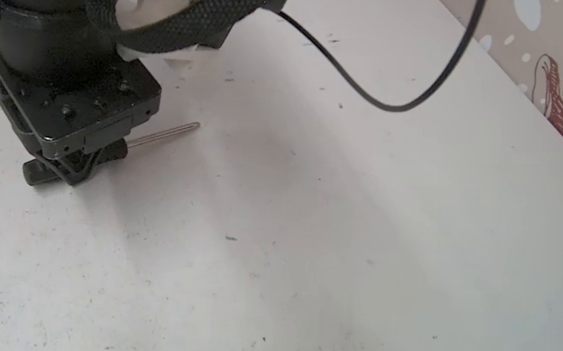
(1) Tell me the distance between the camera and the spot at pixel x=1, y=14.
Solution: Roughly 16.5 cm from the viewpoint.
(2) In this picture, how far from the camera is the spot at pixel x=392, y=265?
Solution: 35.9 cm from the camera.
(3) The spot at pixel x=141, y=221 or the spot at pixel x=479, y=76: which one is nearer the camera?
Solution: The spot at pixel x=141, y=221 is nearer.
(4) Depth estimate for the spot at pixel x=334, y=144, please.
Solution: Somewhere near 41.6 cm.
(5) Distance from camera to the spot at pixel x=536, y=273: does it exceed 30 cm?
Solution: Yes
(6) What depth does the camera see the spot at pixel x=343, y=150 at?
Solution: It's 41.6 cm away.
